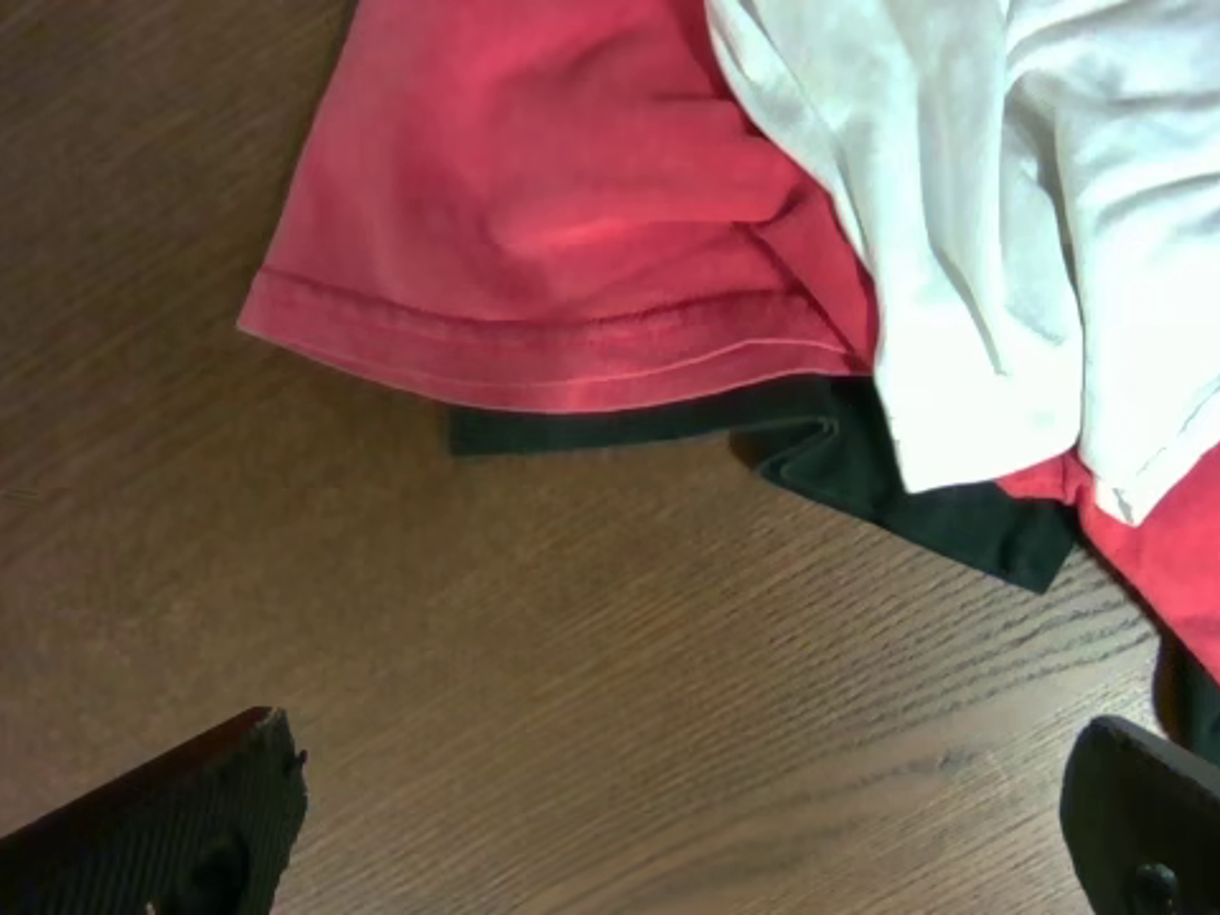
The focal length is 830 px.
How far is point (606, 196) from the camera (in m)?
0.19
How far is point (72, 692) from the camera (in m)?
0.21
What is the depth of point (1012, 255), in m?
0.18
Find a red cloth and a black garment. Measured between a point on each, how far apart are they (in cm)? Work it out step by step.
Red cloth: pixel (550, 255), depth ~ 19.6 cm
Black garment: pixel (804, 423), depth ~ 19.5 cm
Offset in the image plane ~ 7.2 cm
Depth offset = 19.6 - 19.5 = 0.1 cm
Straight-line distance = sqrt(offset in the image plane**2 + depth offset**2) = sqrt(7.2**2 + 0.1**2) = 7.2 cm
